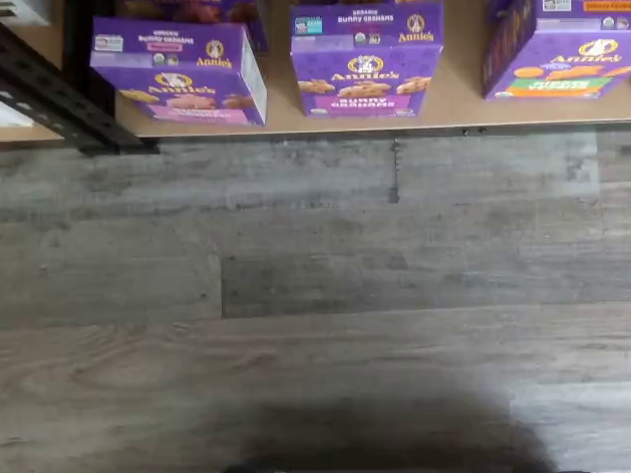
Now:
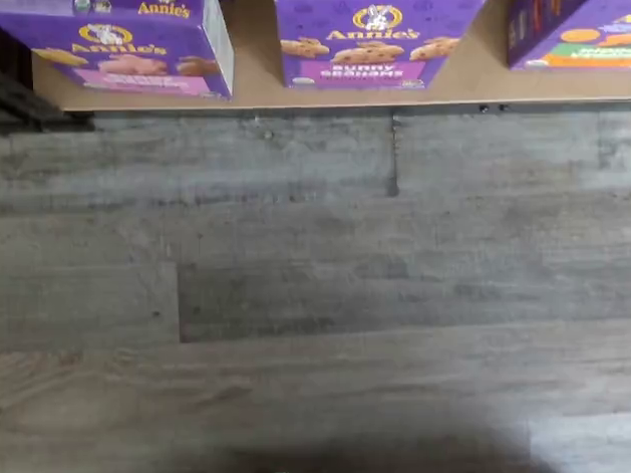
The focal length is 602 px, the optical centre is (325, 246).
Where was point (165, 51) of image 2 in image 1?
[214, 91]
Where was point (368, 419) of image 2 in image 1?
[373, 383]
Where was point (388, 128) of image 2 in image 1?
[390, 148]
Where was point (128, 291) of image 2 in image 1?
[183, 278]
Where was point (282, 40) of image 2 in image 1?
[299, 81]
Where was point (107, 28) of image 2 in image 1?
[175, 75]
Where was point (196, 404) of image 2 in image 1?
[234, 368]
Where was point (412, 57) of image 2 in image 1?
[399, 92]
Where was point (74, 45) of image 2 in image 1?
[150, 88]
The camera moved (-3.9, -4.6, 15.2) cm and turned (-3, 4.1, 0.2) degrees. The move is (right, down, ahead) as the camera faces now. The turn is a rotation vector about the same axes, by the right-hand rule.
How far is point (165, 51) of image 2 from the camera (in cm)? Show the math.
In image 1: (214, 91)
Lens distortion: small
Without the rotation = (214, 91) rotated by (3, -4.1, -0.2) degrees = (166, 55)
Shift in y = 55 - 51 = 4 px, too small to triangulate
Estimated depth ~ 44.0 cm
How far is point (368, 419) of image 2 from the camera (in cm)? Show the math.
In image 1: (373, 383)
Lens distortion: small
Without the rotation = (373, 383) rotated by (3, -4.1, -0.2) degrees = (330, 350)
Shift in y = 350 - 419 = -69 px
Pixels from centre = 350 - 246 = 104 px
Depth = (focal length * move down - pixels from centre * move ahead) / shift = (602 * (-4.6) - 104 * 15.2) / (-69) = (-2769.2 - 1580.8) / (-69) = -4350 / (-69) = 63.0 cm
